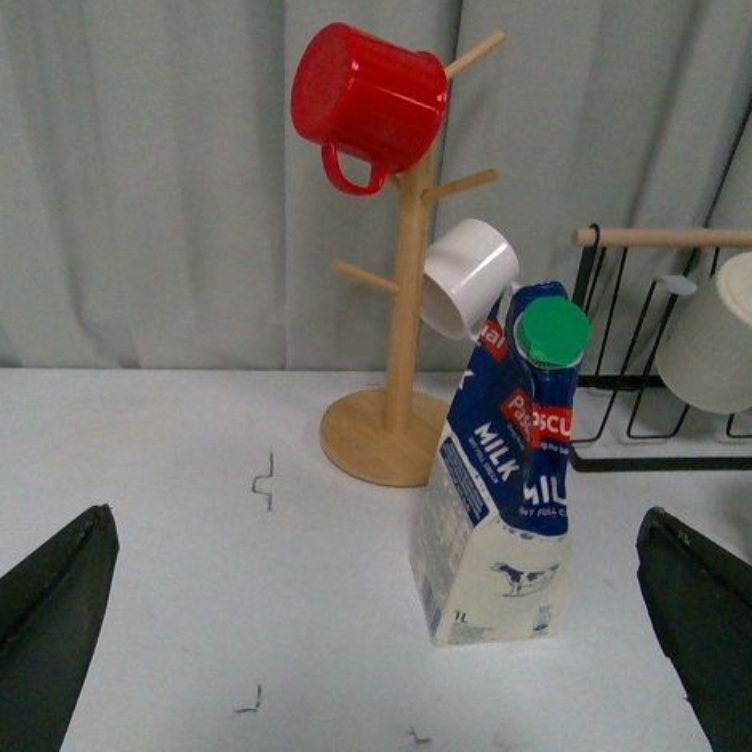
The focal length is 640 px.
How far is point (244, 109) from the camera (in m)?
0.484
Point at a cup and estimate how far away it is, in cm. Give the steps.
Pixel: (368, 100)
Opposite edges: (337, 187), (387, 42)
Apparent size = sqrt((387 - 337)^2 + (187 - 42)^2) = 153 px
Physical size: about 8.4 cm
Depth = focal length * physical size / apparent size = 640 * 8.4 / 153 = 35.1 cm
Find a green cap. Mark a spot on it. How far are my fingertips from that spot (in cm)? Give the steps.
Where the fingertips would meet: at (363, 512), depth: about 10.2 cm
Green cap: at (554, 328), depth: about 28.0 cm
Forward = object depth - fingertip depth = 28.0 - 10.2 = 17.8 cm
Right of the fingertips: about 10.0 cm
Down from the fingertips: about -4.3 cm
Distance = sqrt(forward^2 + right^2 + down^2) = sqrt(17.8^2 + 10.0^2 + (-4.3)^2) = 20.9 cm
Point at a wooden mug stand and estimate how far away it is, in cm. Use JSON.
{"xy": [380, 432], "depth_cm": 53.0}
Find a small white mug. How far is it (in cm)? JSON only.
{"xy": [746, 328], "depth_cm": 41.0}
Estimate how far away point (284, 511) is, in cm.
47.3
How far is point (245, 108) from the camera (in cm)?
48.3
